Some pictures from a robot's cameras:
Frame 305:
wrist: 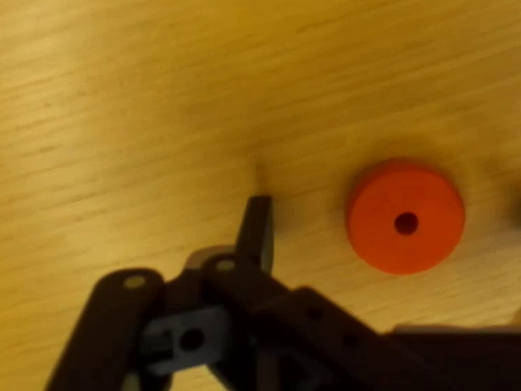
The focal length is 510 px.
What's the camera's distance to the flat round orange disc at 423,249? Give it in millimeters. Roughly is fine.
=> 157
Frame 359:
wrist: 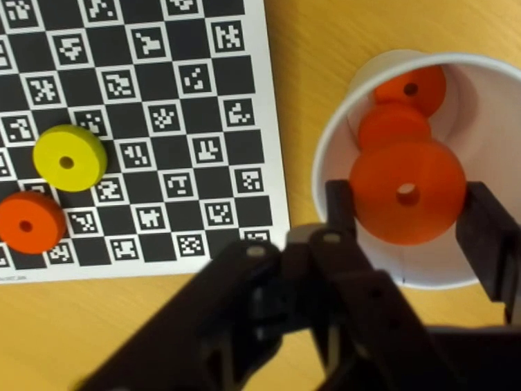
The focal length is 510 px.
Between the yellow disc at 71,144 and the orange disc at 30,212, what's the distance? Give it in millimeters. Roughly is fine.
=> 51
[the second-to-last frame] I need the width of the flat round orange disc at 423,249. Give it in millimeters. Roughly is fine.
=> 36
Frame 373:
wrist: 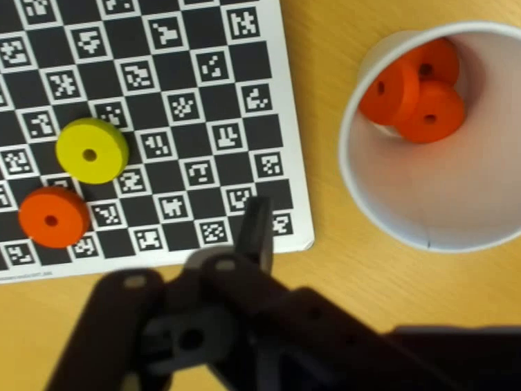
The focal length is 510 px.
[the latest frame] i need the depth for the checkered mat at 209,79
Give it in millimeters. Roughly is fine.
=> 267
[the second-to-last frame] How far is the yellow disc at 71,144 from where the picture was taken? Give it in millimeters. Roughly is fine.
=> 264
